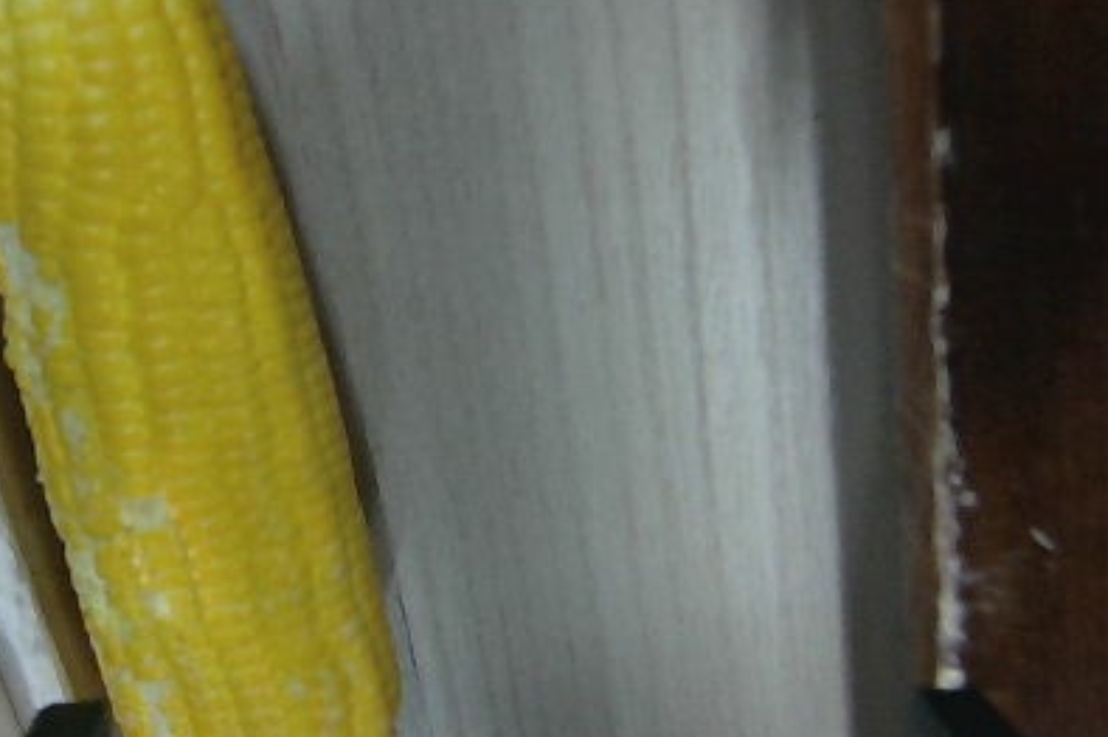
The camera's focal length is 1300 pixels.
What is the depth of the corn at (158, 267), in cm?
18.5
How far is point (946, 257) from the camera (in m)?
0.170
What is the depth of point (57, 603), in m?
0.209
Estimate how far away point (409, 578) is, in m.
0.251
